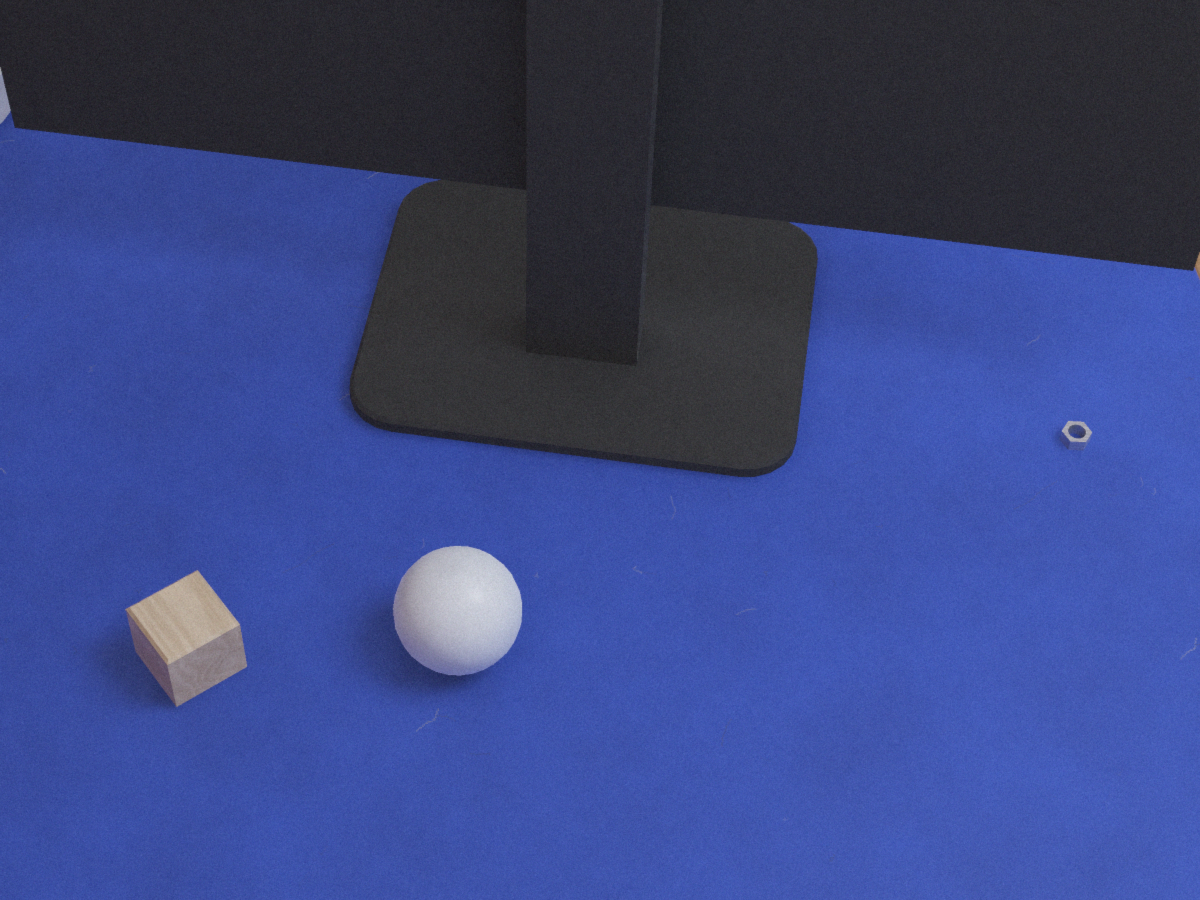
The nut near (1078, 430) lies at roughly 1100 mm from the camera.
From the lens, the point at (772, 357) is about 1116 mm away.
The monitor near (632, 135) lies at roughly 991 mm from the camera.
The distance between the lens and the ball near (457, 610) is 964 mm.
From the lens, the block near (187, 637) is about 971 mm away.
